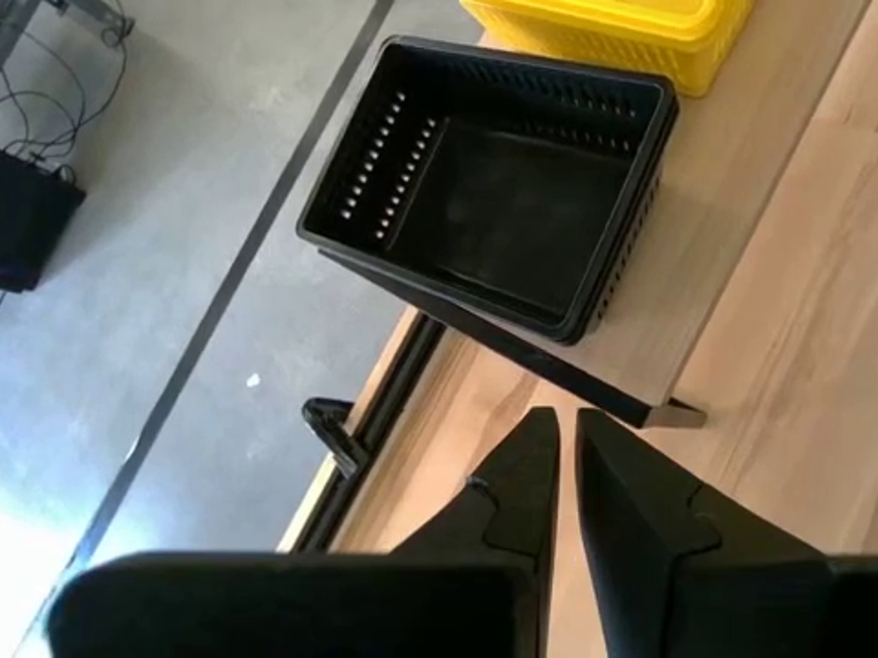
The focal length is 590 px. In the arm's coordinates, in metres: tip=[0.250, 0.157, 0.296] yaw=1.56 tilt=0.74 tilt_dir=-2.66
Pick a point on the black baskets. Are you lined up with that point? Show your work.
Black baskets: at (491, 191)
Going straight down, the gripper lands at: (730, 489)
Gap right in the image ≈ -0.102 m
Gap up in the image ≈ 0.161 m
Image right, in the arm's axes = (cos(yaw), sin(yaw)) = (cos(1.56), sin(1.56)) = (0.011, 1.000)
Image up, in the arm's axes = (-sin(yaw), cos(yaw)) = (-1.000, 0.011)
Move = gap right × image right + gap up × image up = -0.102 × (0.011, 1.000) + 0.161 × (-1.000, 0.011) = (-0.162, -0.100) m
Goal = tip + move = (0.250, 0.157) + (-0.162, -0.100) = (0.088, 0.057) m
Length of the move = √((-0.162)² + (-0.100)²) = 0.190 m
Lined up (within 0.02 m)? 0.190 ≥ 0.02, so no
